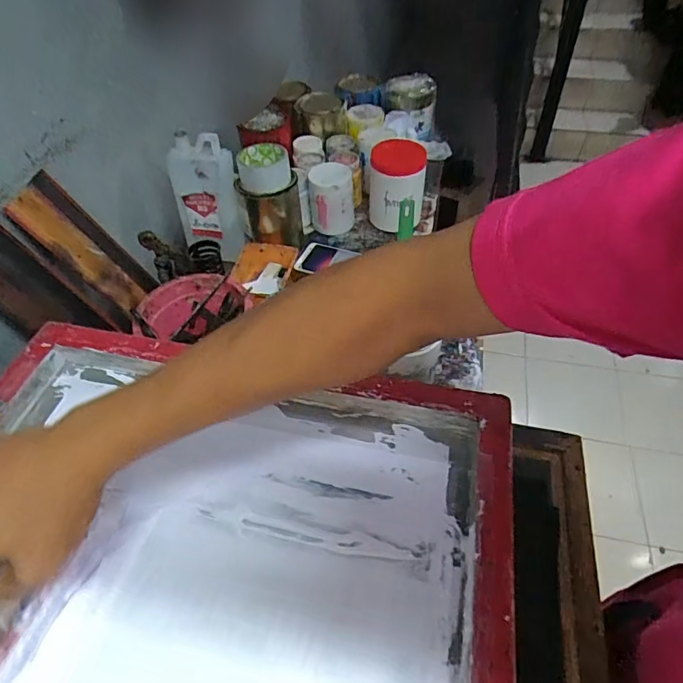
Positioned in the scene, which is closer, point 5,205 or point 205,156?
point 5,205

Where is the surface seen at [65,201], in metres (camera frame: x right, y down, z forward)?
(-0.378, -0.191, 0.664)

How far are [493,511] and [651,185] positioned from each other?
0.920ft

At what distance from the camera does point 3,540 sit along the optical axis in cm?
27.6

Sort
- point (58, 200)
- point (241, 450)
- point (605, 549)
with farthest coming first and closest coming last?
point (605, 549) > point (58, 200) > point (241, 450)

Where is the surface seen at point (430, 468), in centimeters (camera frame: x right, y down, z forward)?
(8.3, 11.9, 45.4)

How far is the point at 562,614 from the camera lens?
38.0 centimetres

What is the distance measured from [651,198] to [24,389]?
21.55 inches

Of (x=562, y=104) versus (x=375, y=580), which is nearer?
(x=375, y=580)

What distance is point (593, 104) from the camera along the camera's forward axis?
2362mm

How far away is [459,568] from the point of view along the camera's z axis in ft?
1.299

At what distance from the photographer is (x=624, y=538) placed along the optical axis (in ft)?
4.343

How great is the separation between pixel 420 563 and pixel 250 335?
24.1 centimetres

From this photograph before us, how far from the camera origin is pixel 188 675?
350 millimetres

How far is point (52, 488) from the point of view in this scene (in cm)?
29.0

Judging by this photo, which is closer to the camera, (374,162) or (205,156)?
(205,156)

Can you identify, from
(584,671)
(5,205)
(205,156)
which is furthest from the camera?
(205,156)

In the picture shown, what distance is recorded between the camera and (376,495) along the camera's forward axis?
1.438 feet

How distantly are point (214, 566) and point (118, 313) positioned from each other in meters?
0.435

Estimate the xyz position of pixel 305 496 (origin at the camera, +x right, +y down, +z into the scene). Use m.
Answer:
(-0.033, 0.140, 0.439)

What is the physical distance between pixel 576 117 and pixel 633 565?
2.037 meters

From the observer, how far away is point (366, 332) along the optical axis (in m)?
0.304

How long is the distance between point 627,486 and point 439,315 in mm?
1365
